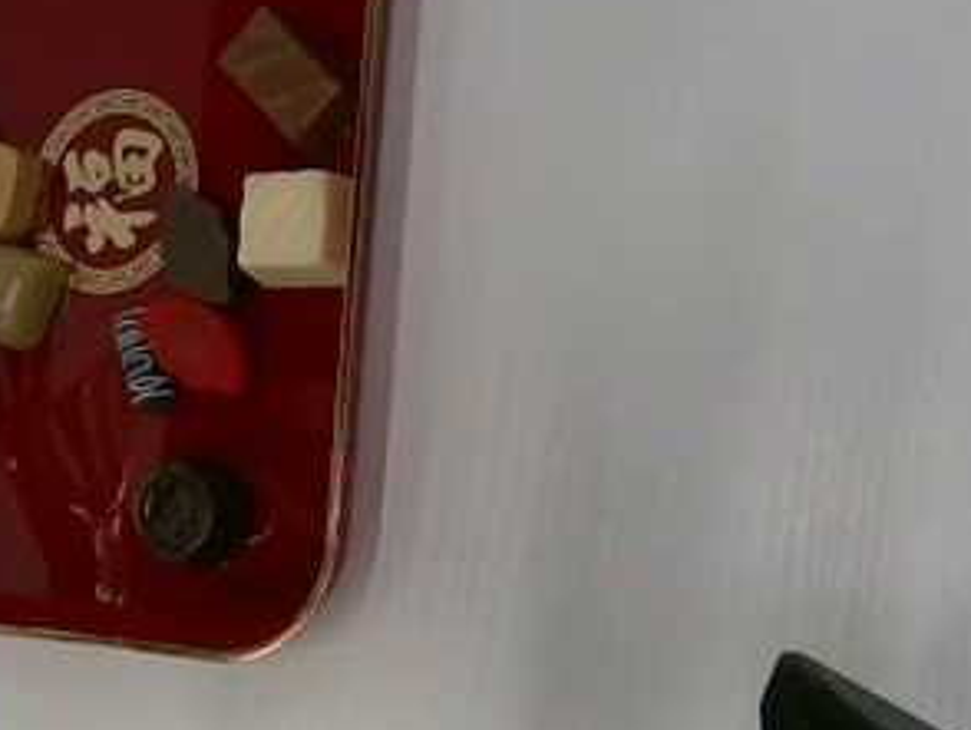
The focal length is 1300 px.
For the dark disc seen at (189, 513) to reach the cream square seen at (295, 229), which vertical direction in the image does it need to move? up
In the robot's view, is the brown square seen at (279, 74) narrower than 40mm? yes
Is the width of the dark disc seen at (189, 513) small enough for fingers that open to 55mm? yes
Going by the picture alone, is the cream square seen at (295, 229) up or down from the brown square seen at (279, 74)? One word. down
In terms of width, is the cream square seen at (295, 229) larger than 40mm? no
